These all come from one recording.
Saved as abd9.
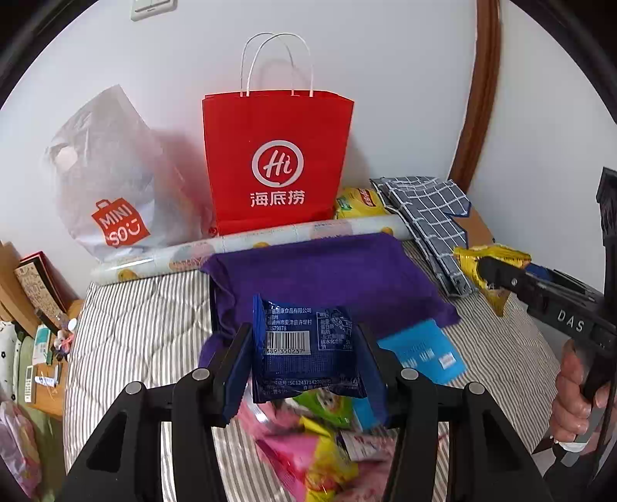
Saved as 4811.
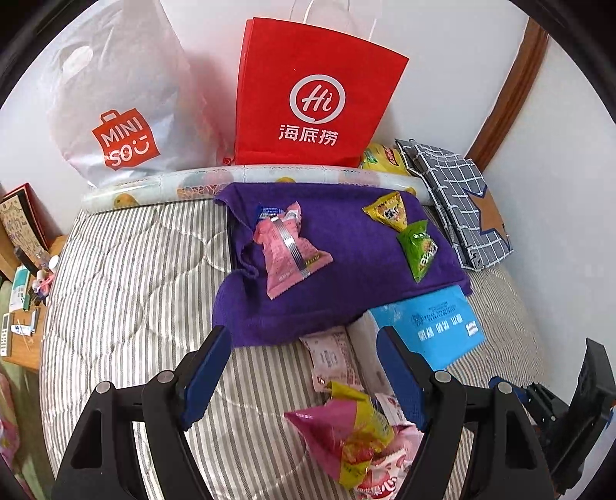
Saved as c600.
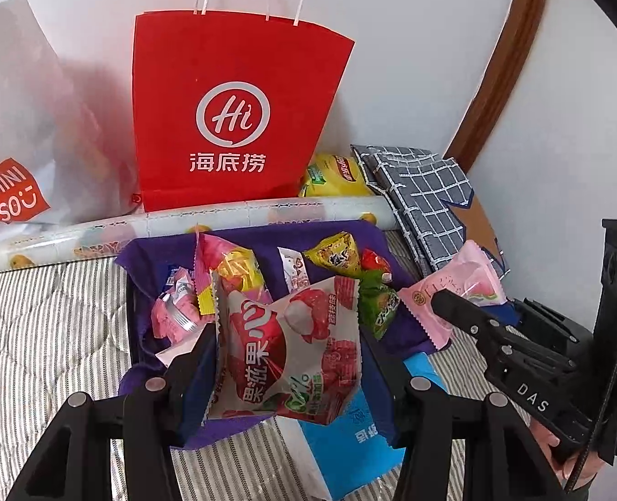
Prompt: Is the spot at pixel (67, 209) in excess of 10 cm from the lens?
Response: Yes

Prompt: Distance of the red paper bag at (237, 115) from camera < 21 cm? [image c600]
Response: No

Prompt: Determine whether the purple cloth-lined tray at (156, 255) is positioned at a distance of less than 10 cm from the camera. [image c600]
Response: No

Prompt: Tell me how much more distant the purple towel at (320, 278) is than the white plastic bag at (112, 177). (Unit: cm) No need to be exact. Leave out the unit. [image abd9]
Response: 15

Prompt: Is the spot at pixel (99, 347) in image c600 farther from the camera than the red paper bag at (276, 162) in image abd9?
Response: No

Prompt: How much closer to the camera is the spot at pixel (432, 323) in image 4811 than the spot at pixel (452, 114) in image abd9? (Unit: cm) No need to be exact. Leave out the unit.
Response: 25

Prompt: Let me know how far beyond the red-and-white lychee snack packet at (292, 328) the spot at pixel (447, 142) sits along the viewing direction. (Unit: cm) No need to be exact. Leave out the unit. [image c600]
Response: 51

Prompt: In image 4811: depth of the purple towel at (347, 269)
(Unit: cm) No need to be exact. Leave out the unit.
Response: 30

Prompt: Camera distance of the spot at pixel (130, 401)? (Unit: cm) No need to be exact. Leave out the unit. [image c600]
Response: 6

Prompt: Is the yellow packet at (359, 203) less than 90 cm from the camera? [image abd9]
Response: Yes

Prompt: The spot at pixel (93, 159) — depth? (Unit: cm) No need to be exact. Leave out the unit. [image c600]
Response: 24

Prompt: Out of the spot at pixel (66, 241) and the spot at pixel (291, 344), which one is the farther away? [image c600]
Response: spot at pixel (66, 241)

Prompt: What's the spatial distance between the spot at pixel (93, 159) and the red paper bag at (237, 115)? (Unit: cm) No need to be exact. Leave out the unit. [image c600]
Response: 18

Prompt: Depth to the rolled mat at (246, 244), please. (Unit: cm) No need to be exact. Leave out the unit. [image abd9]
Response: 38

